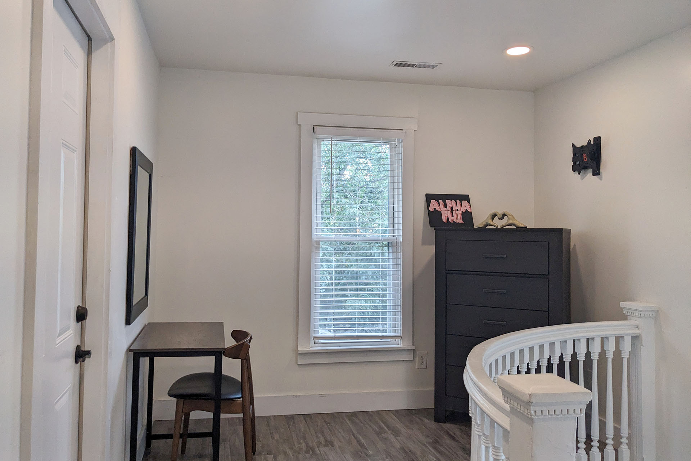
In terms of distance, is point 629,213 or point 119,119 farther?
point 629,213

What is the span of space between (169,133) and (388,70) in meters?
1.63

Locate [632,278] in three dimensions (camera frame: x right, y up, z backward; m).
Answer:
(1.77, -0.30, -3.17)

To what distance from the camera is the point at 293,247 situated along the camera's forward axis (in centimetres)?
388

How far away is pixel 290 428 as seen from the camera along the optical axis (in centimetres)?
353

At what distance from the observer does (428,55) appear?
340 cm

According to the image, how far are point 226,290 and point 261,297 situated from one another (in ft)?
0.86

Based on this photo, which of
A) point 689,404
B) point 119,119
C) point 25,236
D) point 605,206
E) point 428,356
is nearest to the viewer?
point 25,236

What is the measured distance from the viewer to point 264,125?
384cm

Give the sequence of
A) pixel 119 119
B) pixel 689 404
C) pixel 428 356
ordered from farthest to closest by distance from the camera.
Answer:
pixel 428 356, pixel 689 404, pixel 119 119

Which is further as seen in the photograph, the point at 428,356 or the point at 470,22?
the point at 428,356

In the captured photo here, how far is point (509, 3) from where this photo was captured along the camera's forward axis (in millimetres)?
2609

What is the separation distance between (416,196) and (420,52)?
1145 millimetres

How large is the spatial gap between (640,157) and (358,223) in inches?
75.7

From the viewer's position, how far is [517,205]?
13.9ft

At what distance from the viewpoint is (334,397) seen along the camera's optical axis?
153 inches

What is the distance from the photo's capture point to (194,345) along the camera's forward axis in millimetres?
2580

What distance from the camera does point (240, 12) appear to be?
2.75 m

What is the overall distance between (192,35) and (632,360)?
323cm

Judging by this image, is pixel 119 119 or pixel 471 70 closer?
pixel 119 119

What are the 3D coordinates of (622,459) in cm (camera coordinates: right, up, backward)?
(149, -124, -279)

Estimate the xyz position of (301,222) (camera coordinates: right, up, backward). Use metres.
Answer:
(-0.33, 0.06, -3.86)

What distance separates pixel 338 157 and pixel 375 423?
195 centimetres
